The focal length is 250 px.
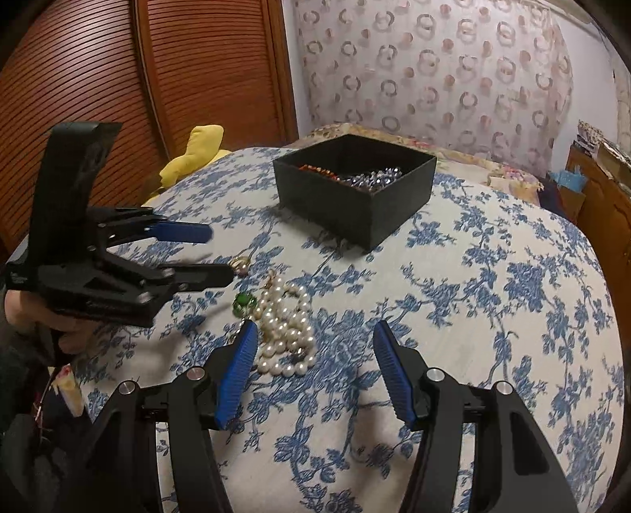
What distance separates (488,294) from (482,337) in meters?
0.043

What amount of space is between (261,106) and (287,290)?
1.225 meters

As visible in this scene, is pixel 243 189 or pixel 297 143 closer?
pixel 243 189

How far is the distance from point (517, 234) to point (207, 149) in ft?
2.407

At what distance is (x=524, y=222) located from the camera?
22.7 cm

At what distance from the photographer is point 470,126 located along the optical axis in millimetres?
1457

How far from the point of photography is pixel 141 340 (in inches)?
6.29

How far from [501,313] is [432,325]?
2.51 inches

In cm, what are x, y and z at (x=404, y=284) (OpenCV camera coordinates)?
(6.9, 2.2, 18.2)

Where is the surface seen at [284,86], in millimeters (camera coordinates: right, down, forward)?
(-182, -999, 1190)

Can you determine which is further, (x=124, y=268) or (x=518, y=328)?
(x=518, y=328)

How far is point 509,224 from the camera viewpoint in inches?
8.88

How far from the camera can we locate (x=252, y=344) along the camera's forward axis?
10.6cm

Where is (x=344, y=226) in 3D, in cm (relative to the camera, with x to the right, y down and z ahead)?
(2.6, -2.7, 21.8)

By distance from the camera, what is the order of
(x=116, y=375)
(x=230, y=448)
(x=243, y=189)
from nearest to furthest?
(x=230, y=448) → (x=116, y=375) → (x=243, y=189)

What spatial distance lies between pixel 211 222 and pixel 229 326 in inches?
6.06

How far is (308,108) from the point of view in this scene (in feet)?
6.759

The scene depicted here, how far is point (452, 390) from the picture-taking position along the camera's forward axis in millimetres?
65

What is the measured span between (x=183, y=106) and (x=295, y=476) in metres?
1.050

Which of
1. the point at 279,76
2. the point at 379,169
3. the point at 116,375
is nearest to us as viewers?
the point at 116,375

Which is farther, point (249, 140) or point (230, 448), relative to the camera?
point (249, 140)

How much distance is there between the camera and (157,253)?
0.243 meters

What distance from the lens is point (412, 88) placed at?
1.504 metres
